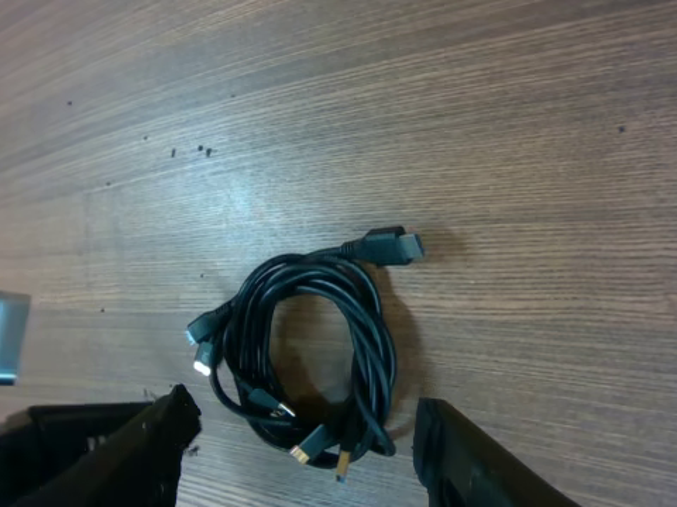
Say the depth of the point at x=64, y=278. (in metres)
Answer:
0.39 m.
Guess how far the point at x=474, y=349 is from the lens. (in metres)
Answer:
0.26 m.
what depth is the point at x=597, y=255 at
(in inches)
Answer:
9 in.
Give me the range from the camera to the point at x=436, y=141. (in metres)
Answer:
0.26 m.
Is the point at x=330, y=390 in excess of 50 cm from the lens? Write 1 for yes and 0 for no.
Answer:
0
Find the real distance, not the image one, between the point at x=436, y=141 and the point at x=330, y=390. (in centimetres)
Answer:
16 cm.
